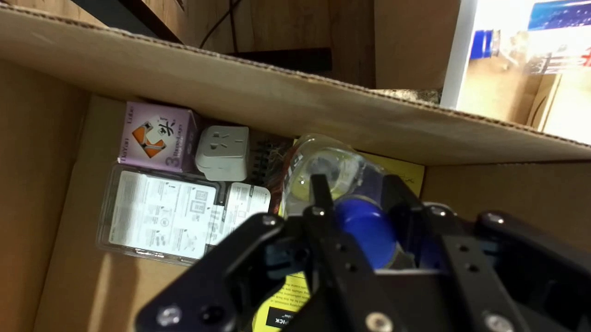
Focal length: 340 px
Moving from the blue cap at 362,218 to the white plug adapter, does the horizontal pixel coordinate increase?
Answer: no
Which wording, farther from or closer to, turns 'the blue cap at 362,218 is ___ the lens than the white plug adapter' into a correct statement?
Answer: closer to
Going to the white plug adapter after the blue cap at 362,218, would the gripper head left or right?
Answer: left
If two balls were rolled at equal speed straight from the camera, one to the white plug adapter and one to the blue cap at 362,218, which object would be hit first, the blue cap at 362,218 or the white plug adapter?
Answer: the blue cap
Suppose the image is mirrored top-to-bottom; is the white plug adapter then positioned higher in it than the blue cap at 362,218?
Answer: no
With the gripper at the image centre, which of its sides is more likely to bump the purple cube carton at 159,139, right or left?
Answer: left
